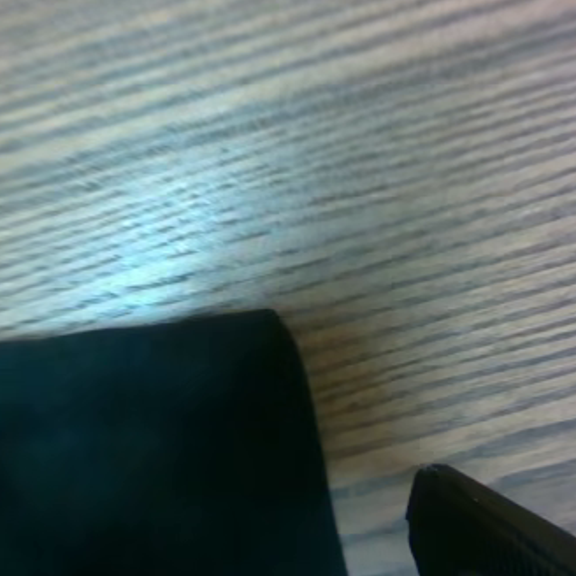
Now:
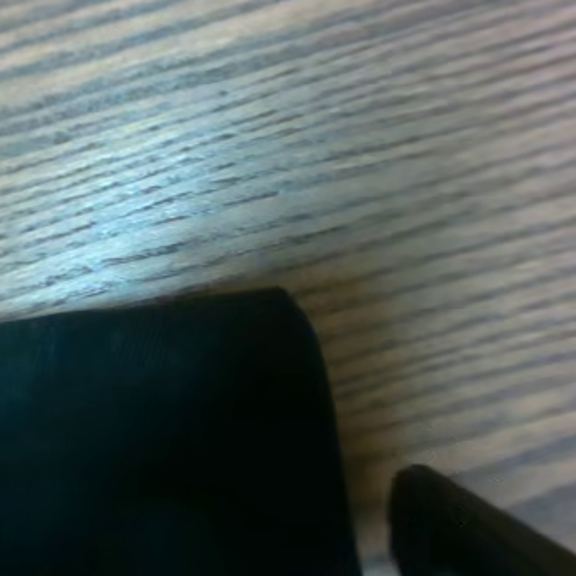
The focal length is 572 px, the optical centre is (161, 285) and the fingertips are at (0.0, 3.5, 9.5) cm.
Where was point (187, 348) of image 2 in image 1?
[194, 360]
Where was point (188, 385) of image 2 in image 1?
[196, 389]
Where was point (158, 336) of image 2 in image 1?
[171, 350]
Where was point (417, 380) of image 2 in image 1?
[387, 386]
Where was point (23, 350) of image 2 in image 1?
[61, 361]
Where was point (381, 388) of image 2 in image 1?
[358, 393]
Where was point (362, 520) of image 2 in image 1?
[342, 504]
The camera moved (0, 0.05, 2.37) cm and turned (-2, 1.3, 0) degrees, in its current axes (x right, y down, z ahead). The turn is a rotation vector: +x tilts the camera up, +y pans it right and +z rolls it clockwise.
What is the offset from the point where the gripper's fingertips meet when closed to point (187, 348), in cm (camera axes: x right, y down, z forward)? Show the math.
Same point in image 1: (194, 360)
Lens distortion: small
Corrected for the turn = (194, 360) rotated by (2, -1.3, 0) degrees = (181, 340)
Parallax in y = 340 - 348 = -8 px, too small to triangulate
Depth ~ 10.2 cm
Right of the camera = (x - centre x) * depth / focal length = (187 - 161) * 10.2 / 572 = 0.5 cm
Down from the camera = (y - centre y) * depth / focal length = (348 - 285) * 10.2 / 572 = 1.1 cm
Offset = (right, down, depth) - fingertips = (0.5, 1.1, 10.2) - (0.0, 3.5, 9.5) = (0.5, -2.4, 0.7) cm
Is that point where the fingertips would close? no
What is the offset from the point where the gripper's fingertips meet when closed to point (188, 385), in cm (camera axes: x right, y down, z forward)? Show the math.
Same point in image 1: (196, 389)
Lens distortion: small
Corrected for the turn = (196, 389) rotated by (2, -1.3, 0) degrees = (183, 368)
Parallax in y = 368 - 385 = -17 px
Pixels from centre = 368 - 285 = 83 px
Depth = (focal length * move down - pixels from centre * move ahead) / parallax = (572 * 0.05 - 83 * 2.37) / (-17) = (28.6 - 196.71) / (-17) = -168.11 / (-17) = 9.9 cm
Right of the camera = (x - centre x) * depth / focal length = (188 - 161) * 9.9 / 572 = 0.5 cm
Down from the camera = (y - centre y) * depth / focal length = (385 - 285) * 9.9 / 572 = 1.7 cm
Offset = (right, down, depth) - fingertips = (0.5, 1.7, 9.9) - (0.0, 3.5, 9.5) = (0.5, -1.8, 0.4) cm
Is that point where the fingertips would close? maybe
